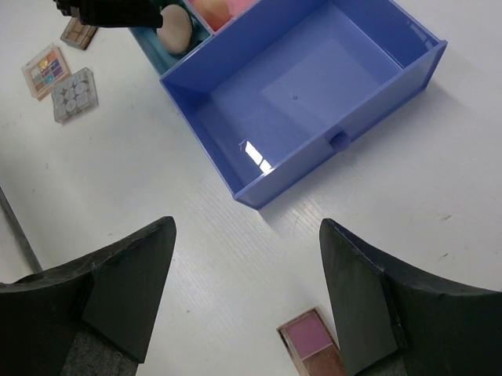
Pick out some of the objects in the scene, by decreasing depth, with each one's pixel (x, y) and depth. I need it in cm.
1. colorful eyeshadow palette: [49, 67], 49.7 cm
2. colorful eyeshadow palette: [72, 97], 45.5 cm
3. blue plastic bin: [160, 59], 42.7 cm
4. blue plastic bin: [285, 87], 36.5 cm
5. colorful eyeshadow palette: [312, 348], 29.1 cm

